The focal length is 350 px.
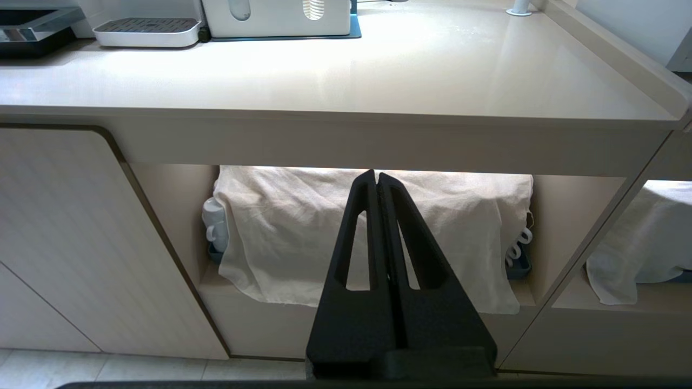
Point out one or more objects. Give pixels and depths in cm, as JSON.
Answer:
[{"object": "table", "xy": [324, 80], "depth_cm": 55.6}]

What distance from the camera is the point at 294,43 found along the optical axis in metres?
0.681

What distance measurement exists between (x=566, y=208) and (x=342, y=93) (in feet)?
1.690

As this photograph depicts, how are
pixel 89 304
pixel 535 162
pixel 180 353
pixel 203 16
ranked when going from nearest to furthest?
pixel 535 162 < pixel 203 16 < pixel 89 304 < pixel 180 353

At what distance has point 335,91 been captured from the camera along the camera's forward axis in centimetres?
52.6

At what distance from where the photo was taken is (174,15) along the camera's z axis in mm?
712

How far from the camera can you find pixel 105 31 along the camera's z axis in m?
0.652

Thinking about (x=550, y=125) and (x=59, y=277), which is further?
(x=59, y=277)

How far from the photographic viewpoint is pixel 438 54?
63.5 centimetres

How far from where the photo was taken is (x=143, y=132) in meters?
0.530

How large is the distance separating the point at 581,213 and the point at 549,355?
54.9cm

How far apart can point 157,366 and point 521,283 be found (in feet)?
3.628

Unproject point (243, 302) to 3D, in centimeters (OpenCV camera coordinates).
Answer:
(-25.7, 26.0, 87.4)

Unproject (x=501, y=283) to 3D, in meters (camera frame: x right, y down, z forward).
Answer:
(0.358, 0.196, 0.810)

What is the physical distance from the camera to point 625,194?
0.569 meters

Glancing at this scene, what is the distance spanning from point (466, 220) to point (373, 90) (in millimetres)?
391

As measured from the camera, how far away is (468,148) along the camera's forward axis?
514 mm

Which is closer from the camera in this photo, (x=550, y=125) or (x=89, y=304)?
(x=550, y=125)
